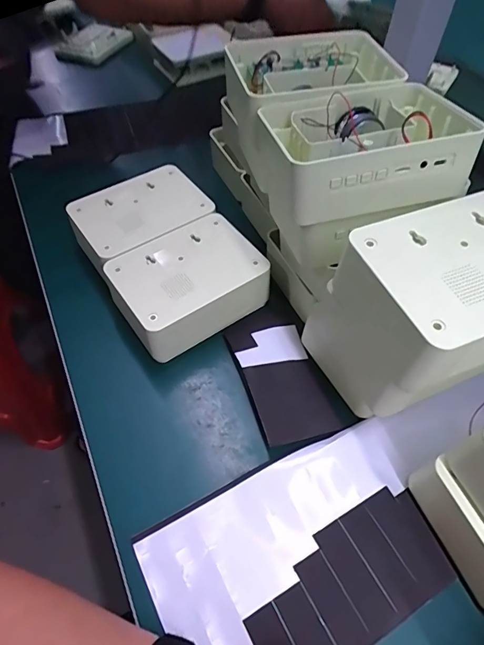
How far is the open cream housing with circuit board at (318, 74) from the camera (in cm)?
40.8
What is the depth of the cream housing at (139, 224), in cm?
48.4
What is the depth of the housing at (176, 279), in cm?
43.4
